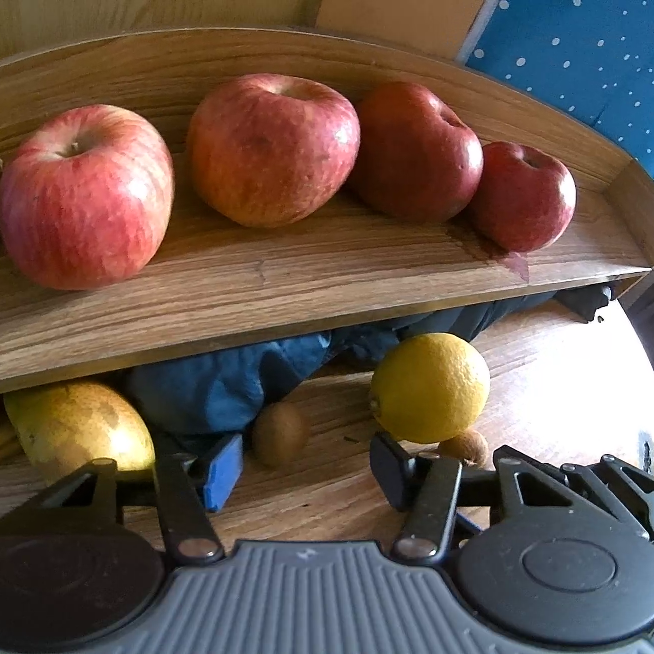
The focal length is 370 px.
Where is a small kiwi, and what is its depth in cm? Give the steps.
Location: (279, 434)
Opposite edges: (256, 456), (300, 412)
Span in pixels = sqrt((300 - 256)^2 + (456 - 412)^2) = 62 px
Real span: about 2.8 cm
Depth = focal length * real span / span in pixels = 370 * 2.8 / 62 = 16.7 cm
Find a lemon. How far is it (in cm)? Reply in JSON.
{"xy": [430, 385], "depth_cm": 15.8}
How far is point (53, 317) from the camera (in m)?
0.11
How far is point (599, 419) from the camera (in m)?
0.23
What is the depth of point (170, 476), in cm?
8.6
